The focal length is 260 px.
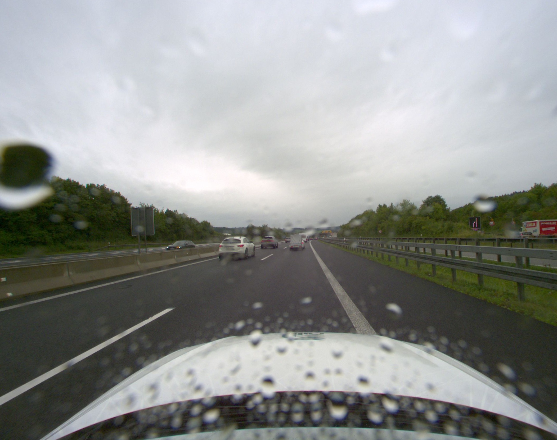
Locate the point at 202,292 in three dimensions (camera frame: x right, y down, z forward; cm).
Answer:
(-208, 201, 728)

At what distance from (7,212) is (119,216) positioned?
74.3 ft

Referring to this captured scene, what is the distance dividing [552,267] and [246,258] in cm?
1568

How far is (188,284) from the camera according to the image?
863 centimetres

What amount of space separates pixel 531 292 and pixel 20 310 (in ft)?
42.8

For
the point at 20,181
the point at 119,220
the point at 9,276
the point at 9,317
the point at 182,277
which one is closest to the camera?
the point at 9,317

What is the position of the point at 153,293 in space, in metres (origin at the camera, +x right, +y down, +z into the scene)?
(-3.42, 2.05, 7.39)

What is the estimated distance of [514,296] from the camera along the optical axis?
579 cm

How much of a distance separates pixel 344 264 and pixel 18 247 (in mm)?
42657

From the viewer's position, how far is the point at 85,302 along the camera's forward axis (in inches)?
255

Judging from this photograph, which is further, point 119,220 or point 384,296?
point 119,220

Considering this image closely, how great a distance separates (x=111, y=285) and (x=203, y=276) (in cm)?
304

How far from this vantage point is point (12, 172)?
3933cm

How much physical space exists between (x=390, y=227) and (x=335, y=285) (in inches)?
2552

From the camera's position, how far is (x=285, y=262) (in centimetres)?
1559

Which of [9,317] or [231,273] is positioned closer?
[9,317]

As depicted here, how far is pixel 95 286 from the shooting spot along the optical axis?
8.93 metres

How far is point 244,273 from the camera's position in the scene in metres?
10.9

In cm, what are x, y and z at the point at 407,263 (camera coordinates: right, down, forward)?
(719, 235, 1354)

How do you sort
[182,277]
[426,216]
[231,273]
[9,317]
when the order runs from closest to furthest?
[9,317], [182,277], [231,273], [426,216]

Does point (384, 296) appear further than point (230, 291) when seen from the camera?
No

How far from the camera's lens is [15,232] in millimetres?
35982

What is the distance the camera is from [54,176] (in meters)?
47.9
